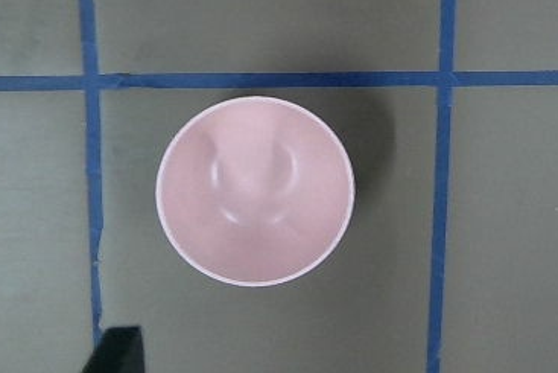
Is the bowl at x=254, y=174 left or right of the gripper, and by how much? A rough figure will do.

left: 2 inches

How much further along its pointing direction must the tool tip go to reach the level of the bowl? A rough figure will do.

about 12 inches

